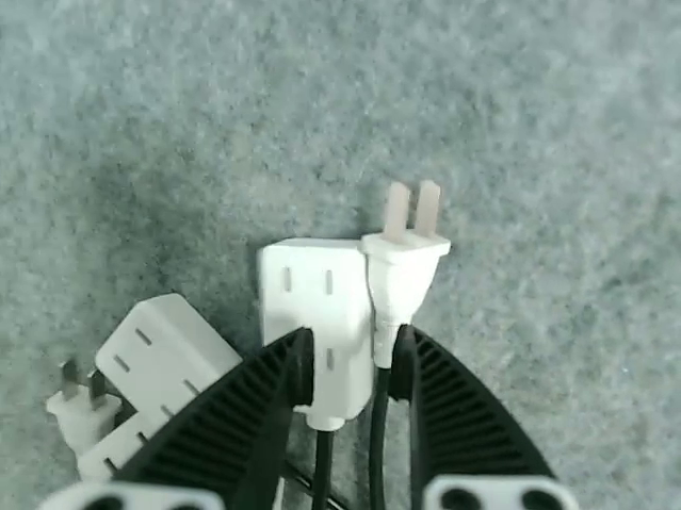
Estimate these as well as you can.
Q1. How far is point <614, 109> from me, looking through this camera? Tell me briefly.
A1. 117 millimetres or so.

Q2. I want to know how far point <213, 135> is from point <590, 129>. Tell me briefly.
A2. 106 millimetres or so.

Q3. Out of point <78, 371> and point <244, 93>, which is closer in? Tell me briefly.
A3. Going with point <244, 93>.

Q4. Estimate the distance that separates point <258, 366> and point <333, 331>. Tell me briefly.
A4. Roughly 31 millimetres.

Q5. is the camera less than 200 millimetres away from point <258, 366>
Reply YES or NO.
A5. YES

Q6. Distance of point <213, 135> from the lens? Tell me briefly.
A6. Maybe 149 millimetres.

Q7. quick q: point <333, 331> under 300 millimetres from the cam? Reply YES or NO.
A7. YES

Q8. How much distance separates the camera from point <590, 129>? Tell me briefly.
A8. Roughly 119 millimetres.

